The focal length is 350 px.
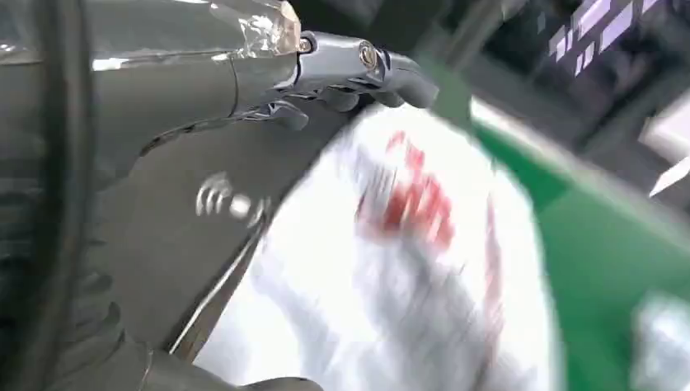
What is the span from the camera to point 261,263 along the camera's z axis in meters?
0.224

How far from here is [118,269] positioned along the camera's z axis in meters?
0.182

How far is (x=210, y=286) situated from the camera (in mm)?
204

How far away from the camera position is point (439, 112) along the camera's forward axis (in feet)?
1.972

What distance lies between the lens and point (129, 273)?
0.183 metres

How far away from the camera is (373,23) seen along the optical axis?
1.033ft

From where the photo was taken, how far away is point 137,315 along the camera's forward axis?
0.562ft

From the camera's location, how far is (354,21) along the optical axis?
31.8 centimetres

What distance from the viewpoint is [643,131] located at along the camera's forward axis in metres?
2.127
